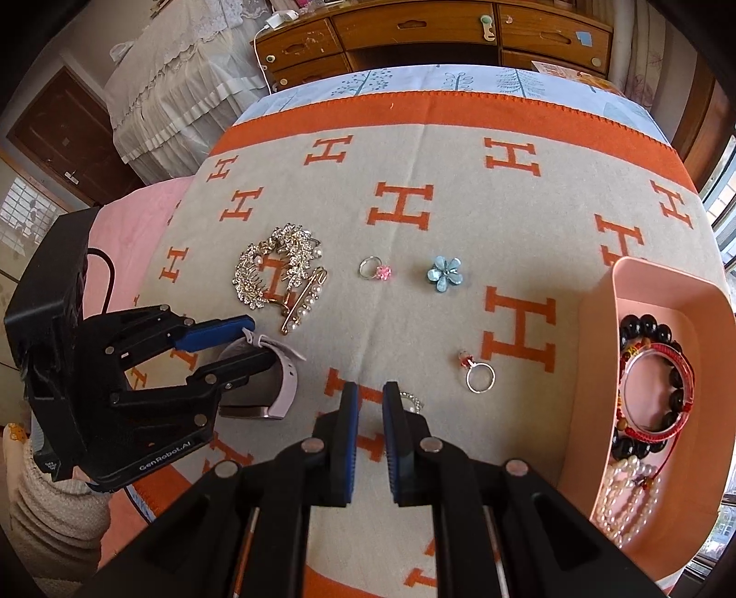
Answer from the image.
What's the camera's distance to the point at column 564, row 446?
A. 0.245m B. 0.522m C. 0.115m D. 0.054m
C
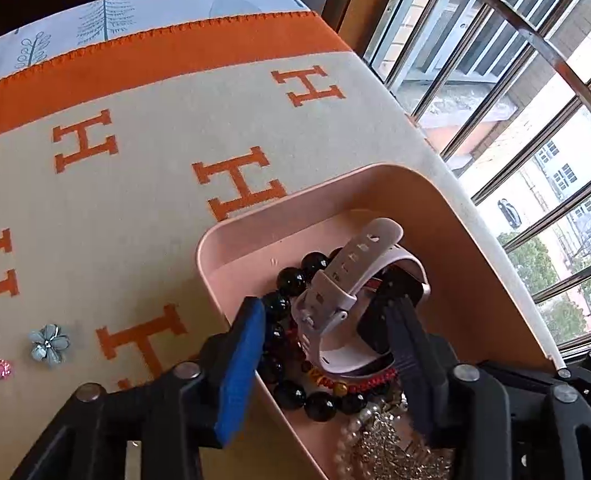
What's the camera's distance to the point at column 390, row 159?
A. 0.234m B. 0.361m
A
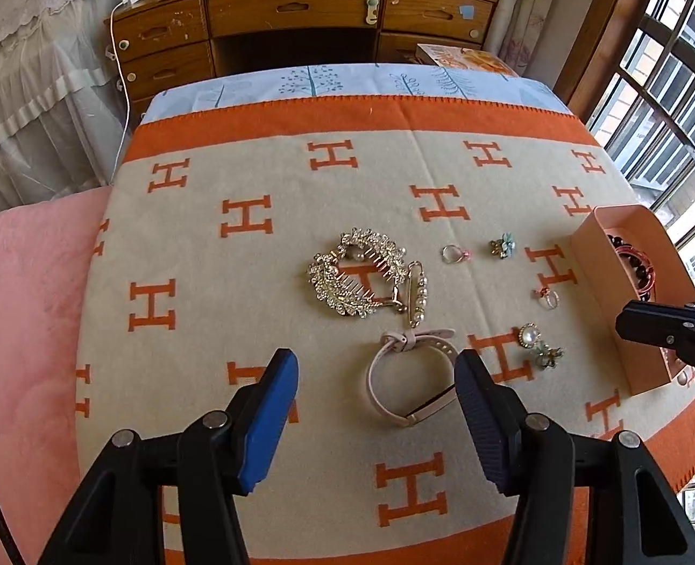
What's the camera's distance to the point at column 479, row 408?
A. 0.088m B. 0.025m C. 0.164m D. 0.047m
A
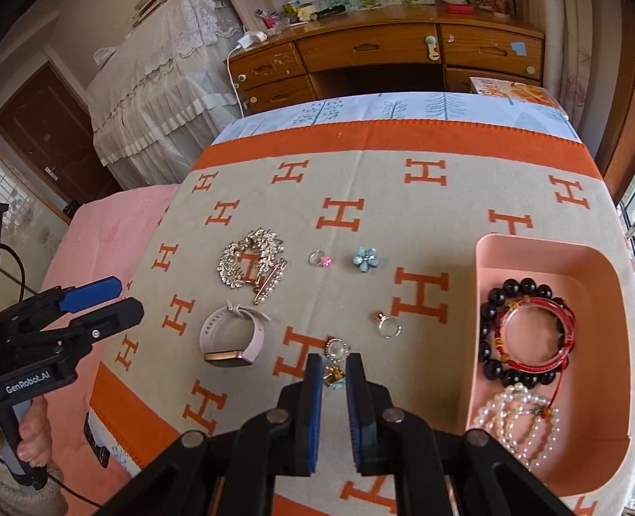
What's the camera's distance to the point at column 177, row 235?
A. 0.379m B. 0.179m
A
